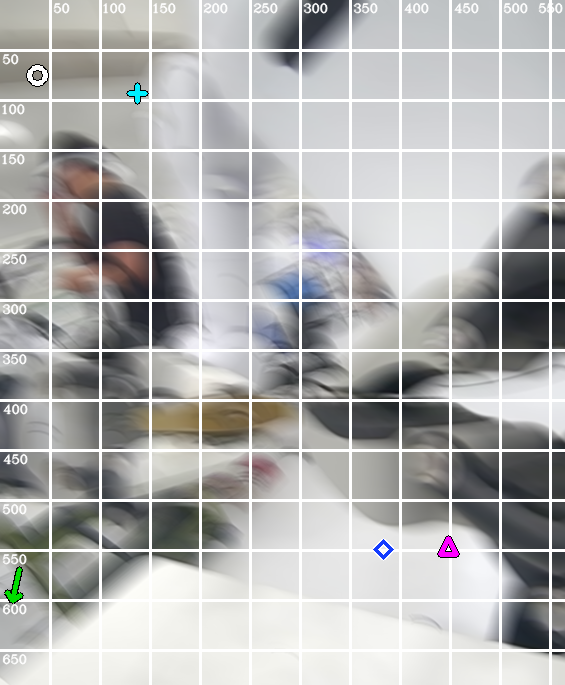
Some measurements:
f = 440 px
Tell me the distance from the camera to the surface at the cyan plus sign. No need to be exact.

~5.5 meters.

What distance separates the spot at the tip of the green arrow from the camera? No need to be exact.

~2.4 meters.

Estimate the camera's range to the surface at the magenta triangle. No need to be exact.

~1.2 meters.

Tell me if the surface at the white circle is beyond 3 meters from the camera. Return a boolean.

True

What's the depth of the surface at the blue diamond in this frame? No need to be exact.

~1.4 meters.

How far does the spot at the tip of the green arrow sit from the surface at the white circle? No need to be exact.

~4.7 meters.

